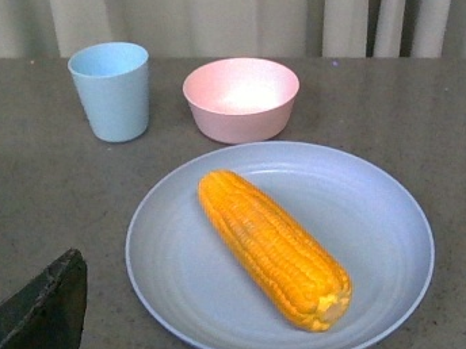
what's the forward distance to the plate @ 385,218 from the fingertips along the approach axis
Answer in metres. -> 0.274 m forward.
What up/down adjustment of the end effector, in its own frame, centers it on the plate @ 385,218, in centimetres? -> It's 20.5 cm down in the gripper's frame.
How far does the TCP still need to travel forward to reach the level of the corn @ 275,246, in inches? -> 8.1 in along the approach axis.
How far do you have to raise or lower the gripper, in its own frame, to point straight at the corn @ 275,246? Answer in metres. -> It's 0.175 m down.
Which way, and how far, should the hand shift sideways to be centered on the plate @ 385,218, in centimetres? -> That's 9.0 cm to the right.
